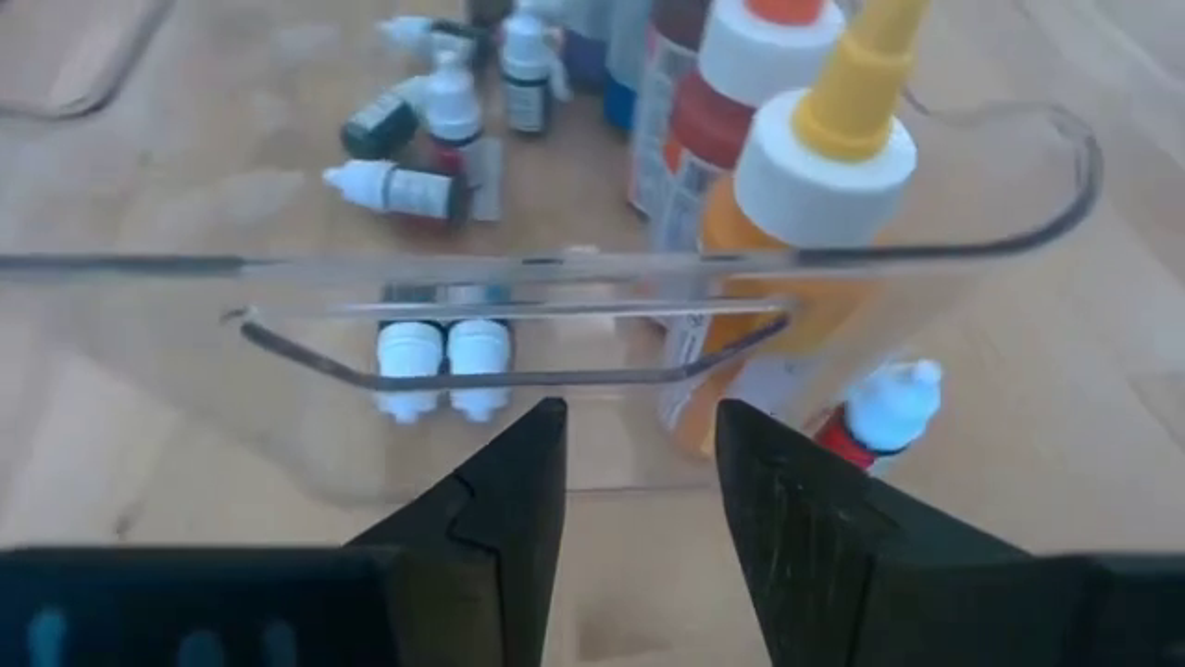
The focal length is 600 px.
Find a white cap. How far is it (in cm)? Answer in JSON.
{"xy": [895, 401], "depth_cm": 14.0}
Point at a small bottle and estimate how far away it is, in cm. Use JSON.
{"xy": [380, 128], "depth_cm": 21.7}
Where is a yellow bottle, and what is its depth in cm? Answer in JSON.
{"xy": [811, 191], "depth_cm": 10.5}
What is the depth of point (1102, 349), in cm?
19.7
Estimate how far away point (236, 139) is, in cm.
23.7
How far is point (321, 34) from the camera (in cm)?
28.3
